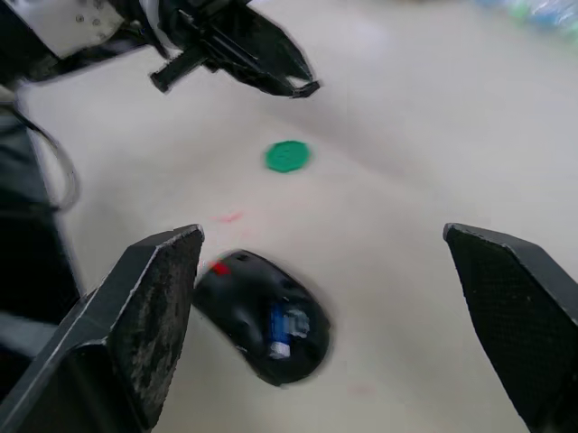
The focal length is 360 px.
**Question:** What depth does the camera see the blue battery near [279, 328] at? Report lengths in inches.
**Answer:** Looks like 8.3 inches.

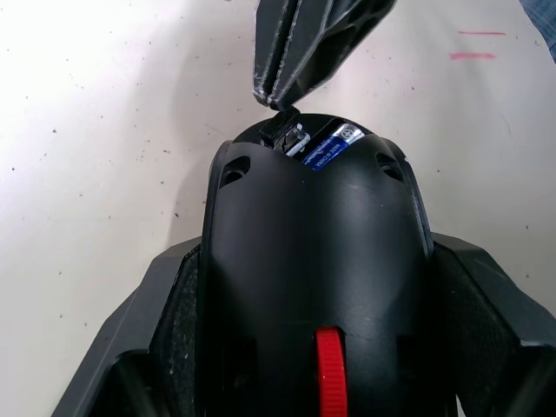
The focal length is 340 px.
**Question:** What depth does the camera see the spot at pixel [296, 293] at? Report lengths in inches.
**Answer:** Looks like 2.9 inches.

